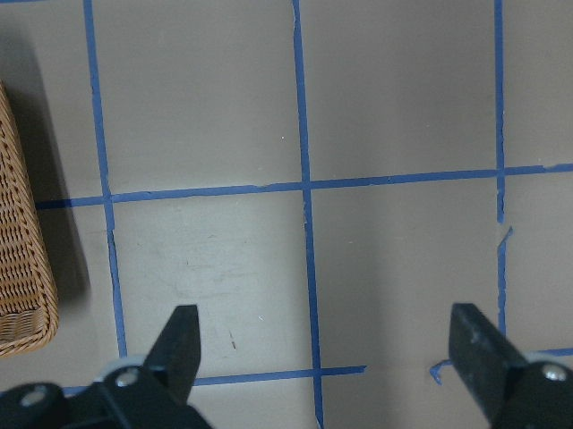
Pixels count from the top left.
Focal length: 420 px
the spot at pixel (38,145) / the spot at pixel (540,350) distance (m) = 0.67
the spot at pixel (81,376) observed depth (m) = 0.52
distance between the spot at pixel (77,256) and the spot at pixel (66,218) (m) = 0.05
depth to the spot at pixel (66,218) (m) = 0.50
